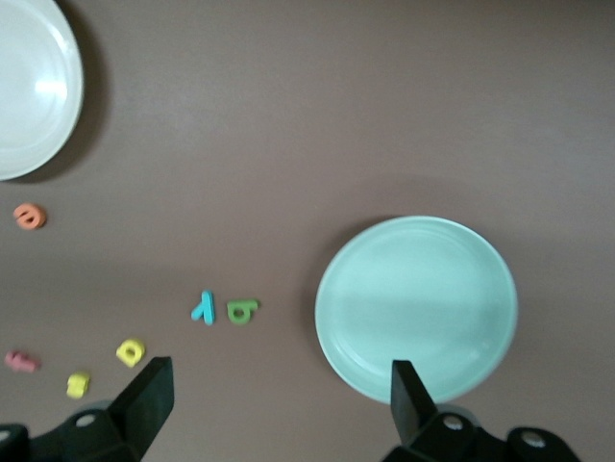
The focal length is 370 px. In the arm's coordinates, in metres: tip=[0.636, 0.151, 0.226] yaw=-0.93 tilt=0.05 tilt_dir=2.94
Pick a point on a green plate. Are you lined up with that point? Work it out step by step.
Green plate: at (415, 303)
Where the gripper would land: (305, 257)
Offset right in the picture ≈ 0.114 m
Offset up in the picture ≈ -0.049 m
Picture right, in the arm's axes = (cos(yaw), sin(yaw)) = (cos(-0.93), sin(-0.93)) = (0.598, -0.802)
Picture up, in the arm's axes = (-sin(yaw), cos(yaw)) = (0.802, 0.598)
Move = offset right × picture right + offset up × picture up = 0.114 × (0.598, -0.802) + (-0.049) × (0.802, 0.598) = (0.029, -0.121) m
Target = tip + move = (0.636, 0.151) + (0.029, -0.121) = (0.665, 0.030) m
Length of the move = √(0.029² + (-0.121)²) = 0.124 m
Lined up (within 0.02 m)? 0.124 ≥ 0.02, so no
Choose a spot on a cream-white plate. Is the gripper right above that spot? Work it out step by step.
Cream-white plate: at (29, 87)
Where the gripper would land: (305, 257)
Offset right in the picture ≈ -0.263 m
Offset up in the picture ≈ 0.172 m
Picture right, in the arm's axes = (cos(yaw), sin(yaw)) = (cos(-0.93), sin(-0.93)) = (0.598, -0.802)
Picture up, in the arm's axes = (-sin(yaw), cos(yaw)) = (0.802, 0.598)
Move = offset right × picture right + offset up × picture up = -0.263 × (0.598, -0.802) + 0.172 × (0.802, 0.598) = (-0.019, 0.314) m
Target = tip + move = (0.636, 0.151) + (-0.019, 0.314) = (0.617, 0.465) m
Length of the move = √((-0.019)² + 0.314²) = 0.315 m
Lined up (within 0.02 m)? 0.315 ≥ 0.02, so no
